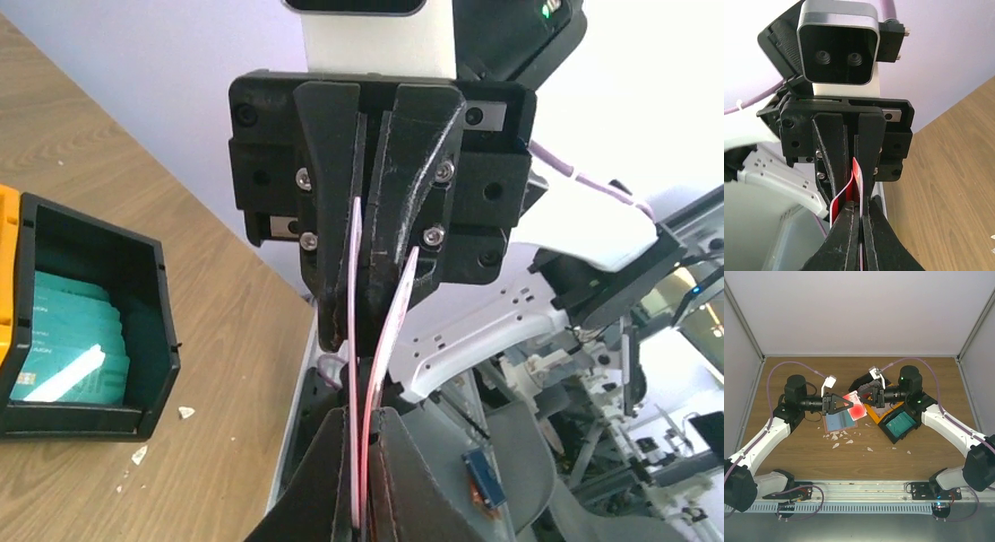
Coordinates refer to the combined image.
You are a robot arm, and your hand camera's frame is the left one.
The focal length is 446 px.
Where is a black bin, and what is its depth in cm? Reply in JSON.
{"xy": [159, 340], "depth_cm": 37.6}
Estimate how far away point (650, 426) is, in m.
3.680
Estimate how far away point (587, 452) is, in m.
3.527
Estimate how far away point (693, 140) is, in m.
0.665
